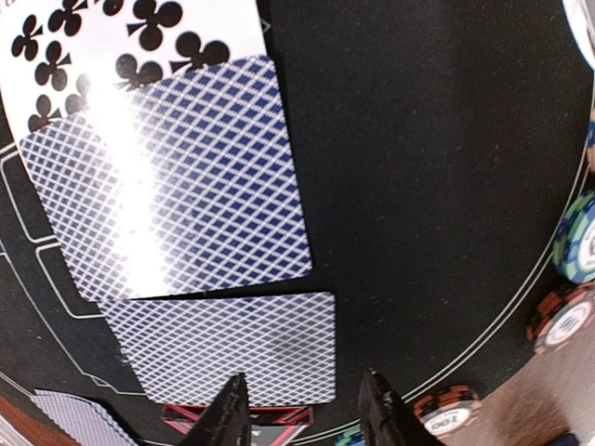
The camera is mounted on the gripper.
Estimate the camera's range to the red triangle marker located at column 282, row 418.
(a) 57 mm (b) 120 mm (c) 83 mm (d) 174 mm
b
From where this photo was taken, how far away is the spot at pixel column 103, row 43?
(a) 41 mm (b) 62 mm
b
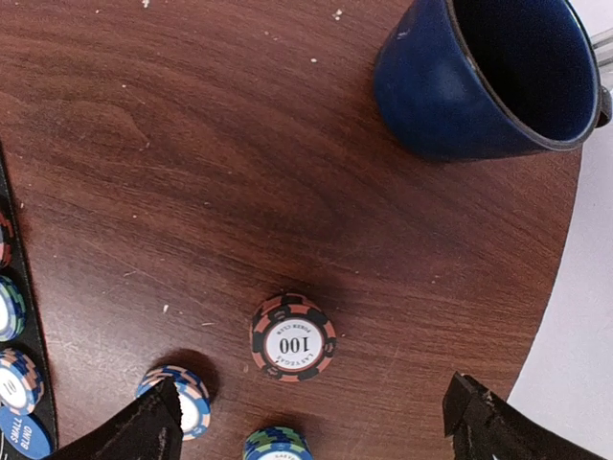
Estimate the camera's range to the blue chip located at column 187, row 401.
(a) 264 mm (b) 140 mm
b
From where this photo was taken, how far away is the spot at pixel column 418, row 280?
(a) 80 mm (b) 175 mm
b
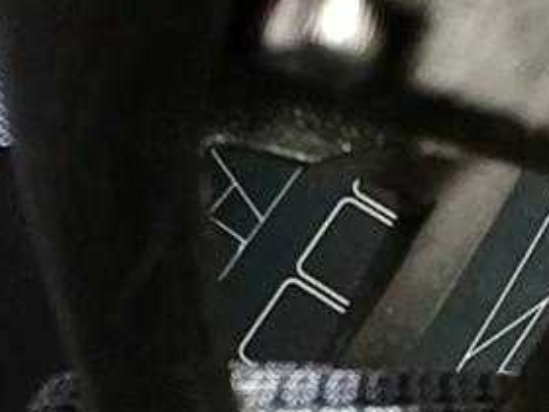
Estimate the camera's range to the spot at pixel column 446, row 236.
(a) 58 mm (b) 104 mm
b
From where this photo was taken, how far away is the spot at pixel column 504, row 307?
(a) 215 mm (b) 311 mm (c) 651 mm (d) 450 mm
a
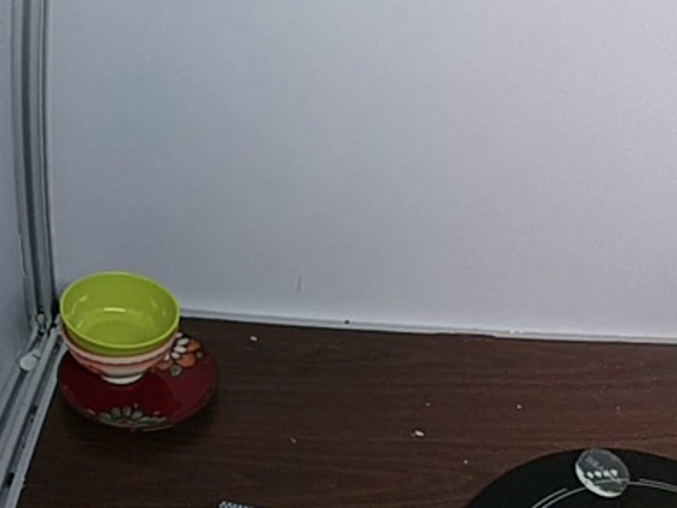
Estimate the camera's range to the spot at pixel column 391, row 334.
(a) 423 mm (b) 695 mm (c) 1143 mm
b
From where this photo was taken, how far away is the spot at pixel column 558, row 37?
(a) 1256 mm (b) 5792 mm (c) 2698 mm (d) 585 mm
d
